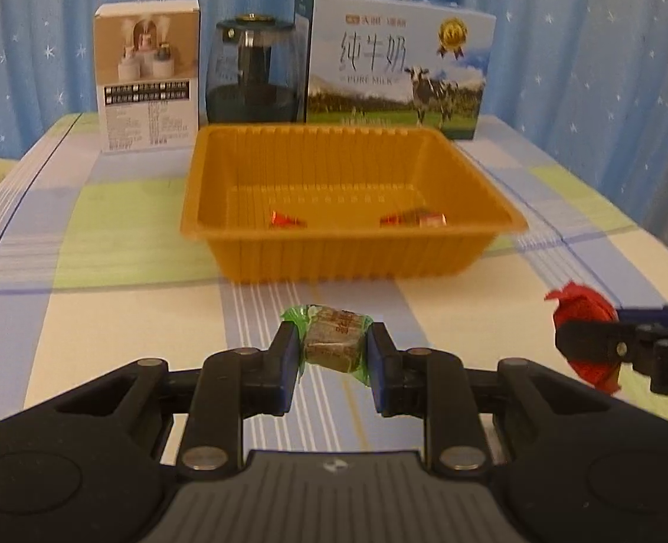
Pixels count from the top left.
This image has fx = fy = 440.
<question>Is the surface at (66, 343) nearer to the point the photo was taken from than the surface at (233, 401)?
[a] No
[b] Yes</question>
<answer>a</answer>
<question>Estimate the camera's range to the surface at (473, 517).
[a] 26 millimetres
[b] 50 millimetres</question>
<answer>b</answer>
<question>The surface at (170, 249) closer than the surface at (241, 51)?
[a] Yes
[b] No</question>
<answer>a</answer>
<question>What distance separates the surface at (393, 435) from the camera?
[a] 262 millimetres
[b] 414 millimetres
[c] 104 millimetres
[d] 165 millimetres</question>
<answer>a</answer>
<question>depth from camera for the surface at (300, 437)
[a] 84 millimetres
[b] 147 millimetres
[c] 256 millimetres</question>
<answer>c</answer>
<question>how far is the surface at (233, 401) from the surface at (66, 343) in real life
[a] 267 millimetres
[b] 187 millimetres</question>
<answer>a</answer>
